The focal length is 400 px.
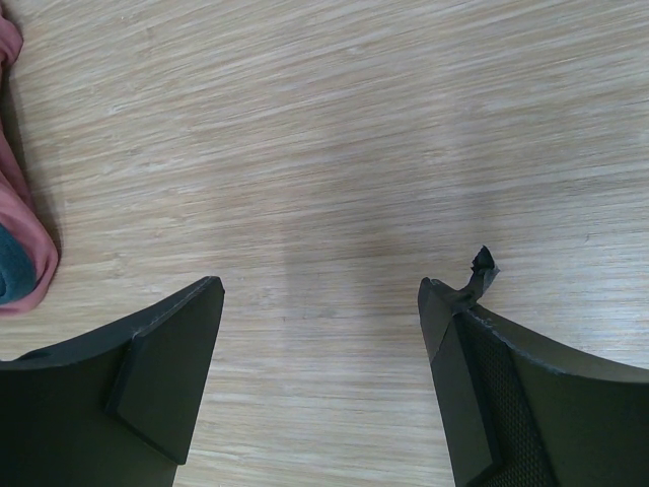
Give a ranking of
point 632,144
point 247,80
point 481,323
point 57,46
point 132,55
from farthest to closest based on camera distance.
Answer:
point 57,46
point 132,55
point 247,80
point 632,144
point 481,323

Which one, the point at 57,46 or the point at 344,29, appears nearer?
the point at 344,29

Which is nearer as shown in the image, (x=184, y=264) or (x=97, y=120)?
(x=184, y=264)

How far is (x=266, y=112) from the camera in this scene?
20.6 centimetres

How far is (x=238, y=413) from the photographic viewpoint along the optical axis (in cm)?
21.6

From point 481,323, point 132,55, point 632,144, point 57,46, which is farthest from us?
point 57,46

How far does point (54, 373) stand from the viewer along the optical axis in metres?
0.061

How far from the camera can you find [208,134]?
0.219 m

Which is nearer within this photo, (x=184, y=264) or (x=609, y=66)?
(x=609, y=66)

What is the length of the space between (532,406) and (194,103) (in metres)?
0.216

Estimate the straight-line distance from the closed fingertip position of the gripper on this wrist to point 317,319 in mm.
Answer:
52

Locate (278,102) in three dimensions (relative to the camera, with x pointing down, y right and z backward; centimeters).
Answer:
(-7.2, -2.4, -20.3)

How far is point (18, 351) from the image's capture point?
11.07 inches

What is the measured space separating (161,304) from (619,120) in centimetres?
17.7

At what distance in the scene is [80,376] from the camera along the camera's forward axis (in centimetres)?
6.7

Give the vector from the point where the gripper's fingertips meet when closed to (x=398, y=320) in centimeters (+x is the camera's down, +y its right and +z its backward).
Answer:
(1.8, 3.6, -3.4)

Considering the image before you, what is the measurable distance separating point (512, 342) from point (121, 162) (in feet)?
0.782

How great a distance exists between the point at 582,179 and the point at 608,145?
0.050 ft

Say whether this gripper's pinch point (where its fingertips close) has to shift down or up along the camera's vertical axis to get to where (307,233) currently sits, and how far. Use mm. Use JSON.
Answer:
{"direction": "up", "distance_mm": 23}

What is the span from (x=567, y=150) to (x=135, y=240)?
0.230m

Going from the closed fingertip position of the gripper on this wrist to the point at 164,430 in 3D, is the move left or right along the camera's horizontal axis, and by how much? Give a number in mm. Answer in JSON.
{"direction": "left", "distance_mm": 38}

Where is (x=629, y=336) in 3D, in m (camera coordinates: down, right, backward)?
(0.036, 0.117, -0.151)

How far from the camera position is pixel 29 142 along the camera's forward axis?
0.271 m

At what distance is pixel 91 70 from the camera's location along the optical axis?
249mm

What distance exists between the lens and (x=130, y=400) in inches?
3.26

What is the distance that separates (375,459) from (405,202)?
123 millimetres

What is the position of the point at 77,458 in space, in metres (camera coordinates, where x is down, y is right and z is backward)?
(0.038, -0.044, -0.069)
